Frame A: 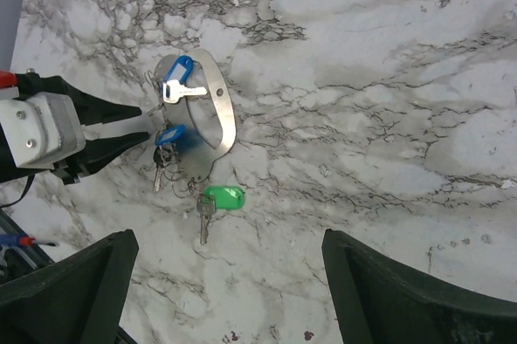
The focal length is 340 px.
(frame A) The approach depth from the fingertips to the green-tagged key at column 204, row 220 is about 13 cm.
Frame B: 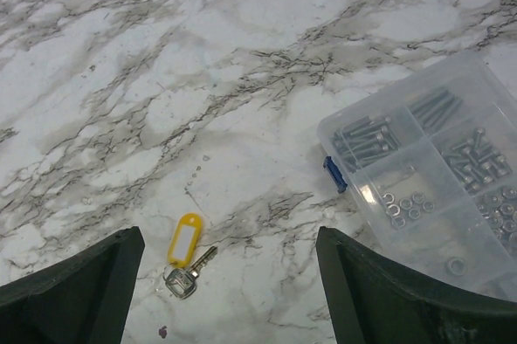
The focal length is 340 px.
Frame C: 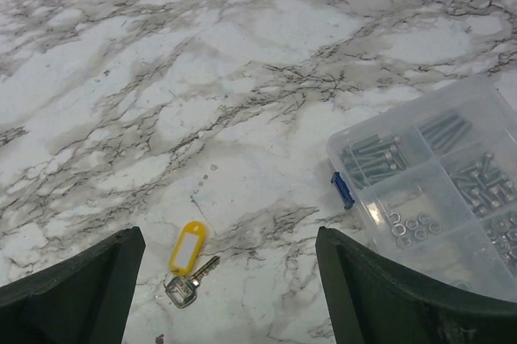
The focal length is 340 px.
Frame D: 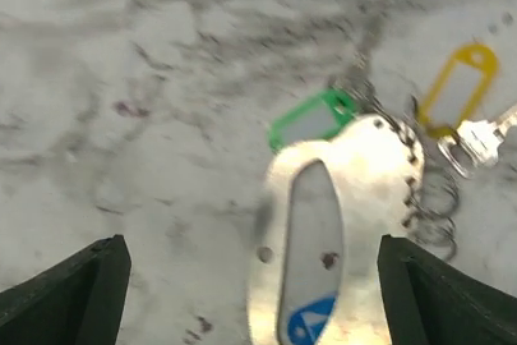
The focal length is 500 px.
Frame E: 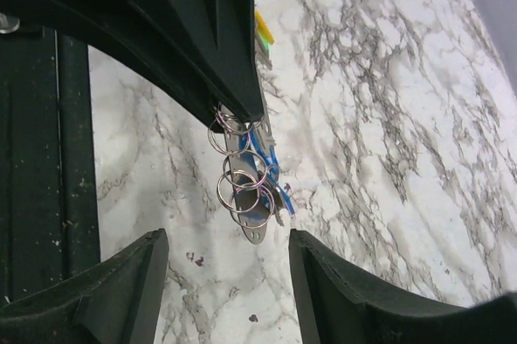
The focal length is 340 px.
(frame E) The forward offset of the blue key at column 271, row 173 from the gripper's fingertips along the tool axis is 5 cm.
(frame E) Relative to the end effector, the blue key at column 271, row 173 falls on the right.
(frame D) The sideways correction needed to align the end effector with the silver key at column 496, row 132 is 11 cm to the right.
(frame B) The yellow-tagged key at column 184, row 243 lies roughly 15 cm from the fingertips.
